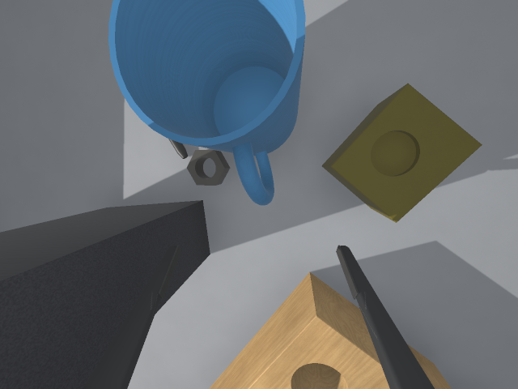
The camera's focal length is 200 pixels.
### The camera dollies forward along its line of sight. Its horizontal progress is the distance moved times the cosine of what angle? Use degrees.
77

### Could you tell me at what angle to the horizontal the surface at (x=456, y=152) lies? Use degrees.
0

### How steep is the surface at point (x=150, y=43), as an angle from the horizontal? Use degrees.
90

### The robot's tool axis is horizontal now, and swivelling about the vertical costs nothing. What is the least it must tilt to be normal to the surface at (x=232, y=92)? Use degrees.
90

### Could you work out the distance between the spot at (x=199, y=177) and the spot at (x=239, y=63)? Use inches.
4.1

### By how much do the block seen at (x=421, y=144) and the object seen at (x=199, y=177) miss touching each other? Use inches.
3.4

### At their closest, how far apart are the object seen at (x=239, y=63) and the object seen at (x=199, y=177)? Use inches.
0.3

